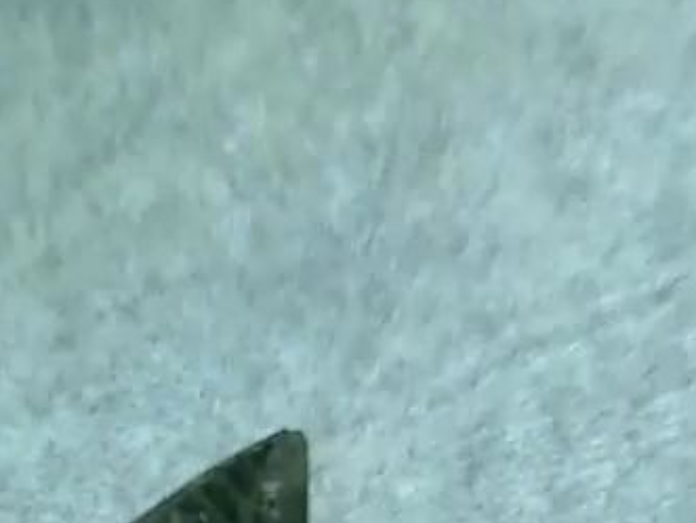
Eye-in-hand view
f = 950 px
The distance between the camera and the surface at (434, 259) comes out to 20.1 centimetres.
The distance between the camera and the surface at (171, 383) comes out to 20.7 centimetres.
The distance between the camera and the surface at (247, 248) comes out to 20.3 centimetres.
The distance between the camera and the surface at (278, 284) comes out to 20.3 centimetres.
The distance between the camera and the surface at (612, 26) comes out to 19.3 centimetres.
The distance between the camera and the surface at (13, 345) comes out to 20.8 centimetres.
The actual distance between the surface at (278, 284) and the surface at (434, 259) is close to 3.4 centimetres.
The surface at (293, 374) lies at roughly 20.5 centimetres from the camera.
